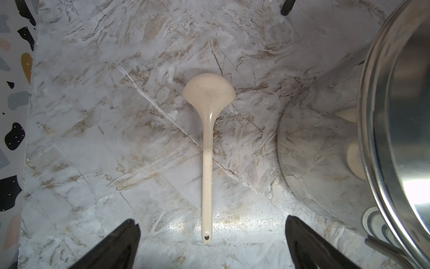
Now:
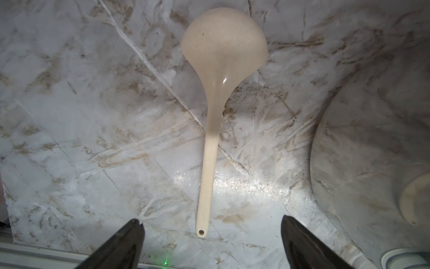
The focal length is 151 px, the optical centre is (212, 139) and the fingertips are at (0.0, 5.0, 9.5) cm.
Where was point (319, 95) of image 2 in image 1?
[273, 116]
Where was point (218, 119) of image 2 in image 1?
[210, 138]
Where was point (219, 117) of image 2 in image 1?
[211, 137]
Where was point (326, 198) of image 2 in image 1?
[300, 187]
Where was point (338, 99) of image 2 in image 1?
[288, 116]
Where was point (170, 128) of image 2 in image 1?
[175, 150]
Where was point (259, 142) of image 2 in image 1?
[241, 152]
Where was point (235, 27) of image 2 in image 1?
[214, 81]
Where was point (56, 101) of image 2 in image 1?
[87, 140]
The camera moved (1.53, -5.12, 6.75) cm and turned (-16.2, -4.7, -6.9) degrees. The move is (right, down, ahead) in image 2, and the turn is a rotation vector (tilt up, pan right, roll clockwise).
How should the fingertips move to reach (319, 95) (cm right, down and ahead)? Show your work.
In image 1: (273, 116)
Lens distortion: small
Without the rotation = (273, 116) rotated by (16.2, 4.7, 6.9) degrees = (299, 77)
Shift in x = 299 − 319 = -20 px
Pixels from centre = 299 − 212 = 87 px
Depth = (focal length × move right − pixels from centre × move ahead) ÷ shift = (151 × 1.53 − 87 × 6.75) ÷ (-20) = (231.03 − 587.25) ÷ (-20) = -356.22 ÷ (-20) = 17.8 cm
Right of the camera ≈ 12.6 cm
Down from the camera ≈ -5.0 cm
From the fingertips = (right, down, depth) − fingertips = (12.6, -5.0, 17.8) − (0.0, 5.0, 9.5) = (12.6, -10.0, 8.3) cm
Would the fingertips close on that exact spot? no
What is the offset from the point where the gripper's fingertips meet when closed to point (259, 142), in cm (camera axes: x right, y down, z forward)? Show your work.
In image 1: (241, 152)
Lens distortion: small
Without the rotation = (241, 152) rotated by (16.2, 4.7, 6.9) degrees = (255, 113)
Shift in y = 113 − 142 = -29 px
Pixels from centre = 113 − 139 = -26 px
Depth = (focal length × move down − pixels from centre × move ahead) ÷ shift = (151 × (-5.12) − (-26) × 6.75) ÷ (-29) = (-773.12 − (-175.5)) ÷ (-29) = -597.62 ÷ (-29) = 20.6 cm
Right of the camera = (x − centre x) × depth ÷ focal length = (259 − 212) × 20.6 ÷ 151 = 6.4 cm
Down from the camera = (y − centre y) × depth ÷ focal length = (142 − 139) × 20.6 ÷ 151 = 0.4 cm
From the fingertips = (right, down, depth) − fingertips = (6.4, 0.4, 20.6) − (0.0, 5.0, 9.5) = (6.4, -4.6, 11.1) cm
Would the fingertips close on that exact spot? no
